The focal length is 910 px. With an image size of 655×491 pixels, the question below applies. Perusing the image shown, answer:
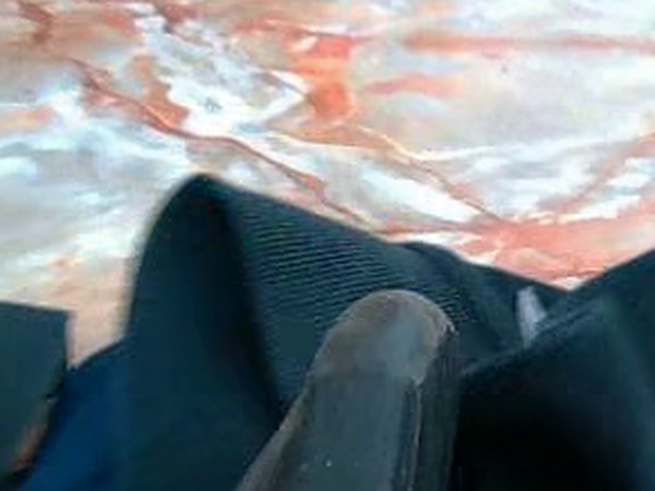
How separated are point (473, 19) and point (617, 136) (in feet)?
0.595

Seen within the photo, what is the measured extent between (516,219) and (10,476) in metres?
0.221

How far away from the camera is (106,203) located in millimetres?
381

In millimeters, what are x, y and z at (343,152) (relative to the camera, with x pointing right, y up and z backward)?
(9, 41, -418)

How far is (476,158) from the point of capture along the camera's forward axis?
40.9cm

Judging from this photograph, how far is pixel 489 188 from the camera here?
1.259 feet

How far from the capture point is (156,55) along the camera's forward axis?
534mm

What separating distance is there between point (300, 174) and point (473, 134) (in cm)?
9.0

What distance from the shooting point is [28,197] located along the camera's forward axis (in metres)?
0.389

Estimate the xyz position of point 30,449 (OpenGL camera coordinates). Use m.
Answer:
(-0.067, -0.047, -0.212)

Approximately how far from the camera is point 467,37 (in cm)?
55.1

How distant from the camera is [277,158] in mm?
415

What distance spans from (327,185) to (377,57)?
0.158 m

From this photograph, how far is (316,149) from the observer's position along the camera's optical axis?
1.380ft

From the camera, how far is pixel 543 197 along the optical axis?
376mm

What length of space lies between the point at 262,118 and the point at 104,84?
3.74 inches

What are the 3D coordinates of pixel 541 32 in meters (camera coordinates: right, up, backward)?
(0.132, 0.130, -0.557)
